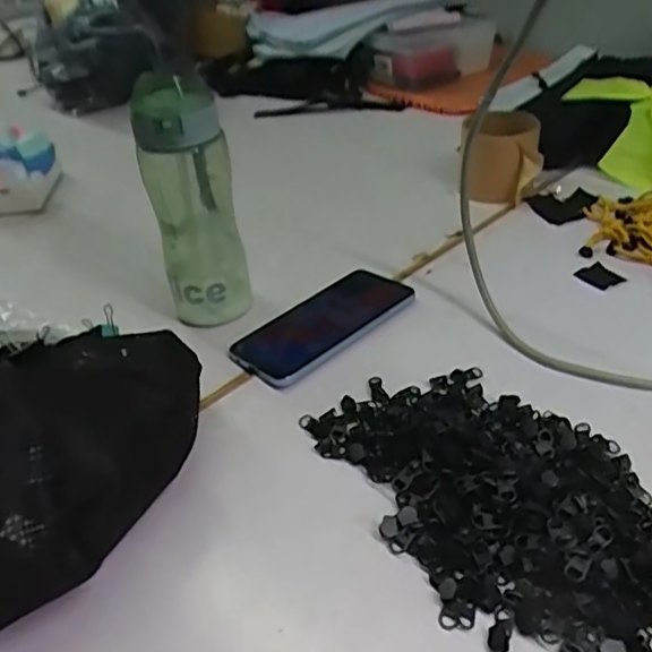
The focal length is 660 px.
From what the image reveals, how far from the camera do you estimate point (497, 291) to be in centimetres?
57.9

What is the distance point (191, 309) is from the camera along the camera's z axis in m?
0.576

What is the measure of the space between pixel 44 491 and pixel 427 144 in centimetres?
76.2

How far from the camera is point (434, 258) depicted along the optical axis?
0.654m

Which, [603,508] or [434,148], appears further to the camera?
[434,148]

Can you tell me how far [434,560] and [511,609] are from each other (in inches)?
1.92

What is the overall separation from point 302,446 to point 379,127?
0.626 metres

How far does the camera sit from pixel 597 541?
1.211 ft

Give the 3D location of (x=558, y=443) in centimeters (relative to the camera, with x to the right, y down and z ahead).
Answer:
(15.6, 7.8, 43.9)

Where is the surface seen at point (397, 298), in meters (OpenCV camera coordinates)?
(0.064, -0.025, 0.583)

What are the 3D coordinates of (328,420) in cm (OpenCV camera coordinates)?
(0.2, 6.9, 47.7)

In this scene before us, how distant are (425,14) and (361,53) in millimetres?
127

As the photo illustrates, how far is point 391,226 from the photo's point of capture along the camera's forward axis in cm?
99.2

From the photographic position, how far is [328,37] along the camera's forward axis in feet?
3.446

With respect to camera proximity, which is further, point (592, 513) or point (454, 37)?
point (454, 37)

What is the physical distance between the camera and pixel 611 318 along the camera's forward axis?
55.6 cm

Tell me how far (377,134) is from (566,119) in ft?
0.843

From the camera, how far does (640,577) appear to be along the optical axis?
357 mm

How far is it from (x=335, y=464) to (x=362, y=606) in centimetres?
10.3

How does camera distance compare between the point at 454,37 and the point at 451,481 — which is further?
the point at 454,37

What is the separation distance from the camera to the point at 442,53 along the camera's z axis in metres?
0.982

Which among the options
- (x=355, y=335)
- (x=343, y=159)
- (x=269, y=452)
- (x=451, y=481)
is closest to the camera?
(x=451, y=481)

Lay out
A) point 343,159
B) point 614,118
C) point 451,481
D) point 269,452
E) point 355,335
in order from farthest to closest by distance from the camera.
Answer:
point 343,159 > point 614,118 > point 355,335 > point 269,452 > point 451,481
